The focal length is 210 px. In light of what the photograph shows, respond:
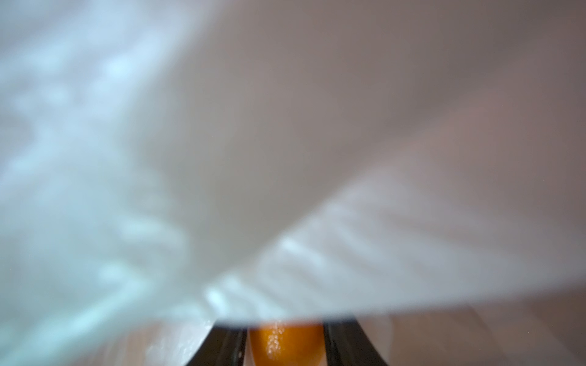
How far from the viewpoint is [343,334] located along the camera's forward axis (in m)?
0.064

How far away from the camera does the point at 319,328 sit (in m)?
0.082

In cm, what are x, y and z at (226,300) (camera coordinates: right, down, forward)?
(-4.1, 7.9, 14.0)

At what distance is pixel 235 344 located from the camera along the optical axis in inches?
2.70

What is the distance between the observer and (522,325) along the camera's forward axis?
69 millimetres

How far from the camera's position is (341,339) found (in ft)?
0.211

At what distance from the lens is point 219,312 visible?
0.467 ft

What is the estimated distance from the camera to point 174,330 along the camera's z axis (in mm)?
151

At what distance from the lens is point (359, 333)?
6.4 centimetres

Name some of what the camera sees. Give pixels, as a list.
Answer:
- orange fruit (285, 348)
